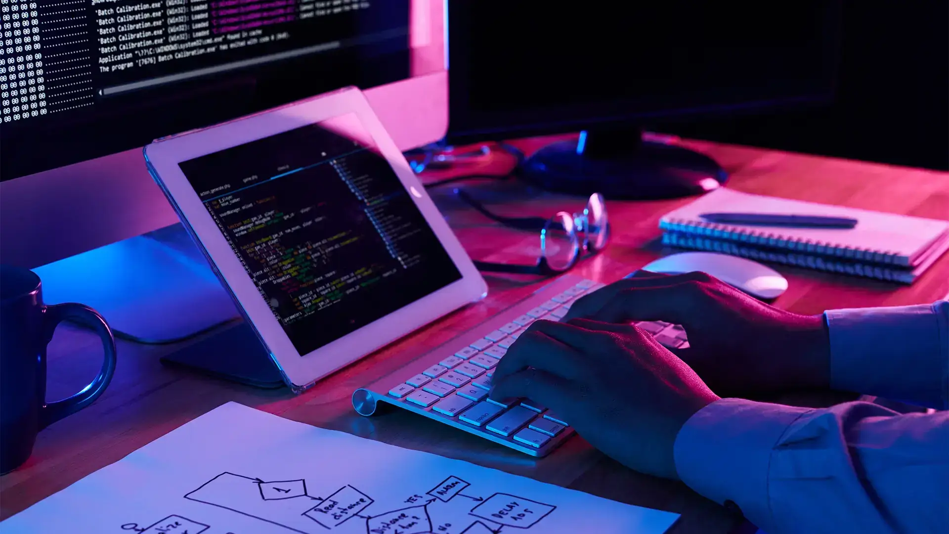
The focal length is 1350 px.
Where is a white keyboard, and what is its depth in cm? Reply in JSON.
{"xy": [474, 366], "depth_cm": 91.6}
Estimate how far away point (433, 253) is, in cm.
103.2
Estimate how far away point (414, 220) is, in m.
1.034
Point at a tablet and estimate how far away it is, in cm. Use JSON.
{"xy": [315, 230], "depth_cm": 97.0}
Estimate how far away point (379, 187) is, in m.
1.025
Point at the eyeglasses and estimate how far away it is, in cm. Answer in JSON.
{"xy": [553, 237], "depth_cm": 113.2}
